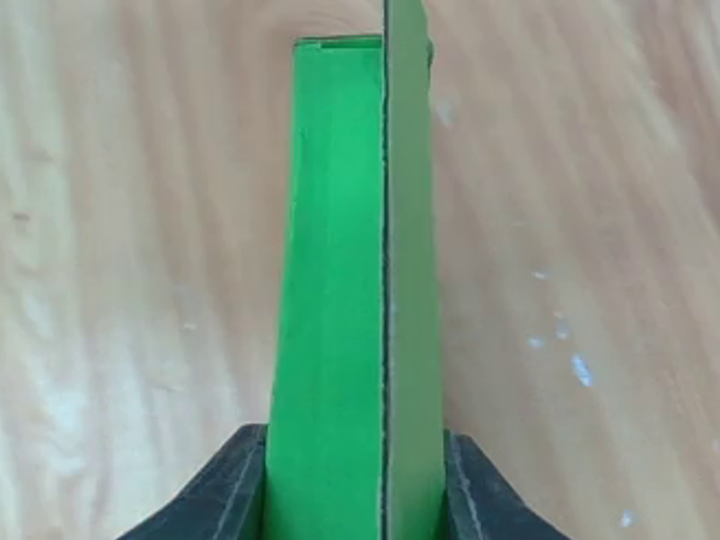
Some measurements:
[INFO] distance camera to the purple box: Not in frame
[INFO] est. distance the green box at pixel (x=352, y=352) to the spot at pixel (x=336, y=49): 64 millimeters
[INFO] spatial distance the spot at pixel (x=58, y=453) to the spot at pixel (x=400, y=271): 135 millimeters
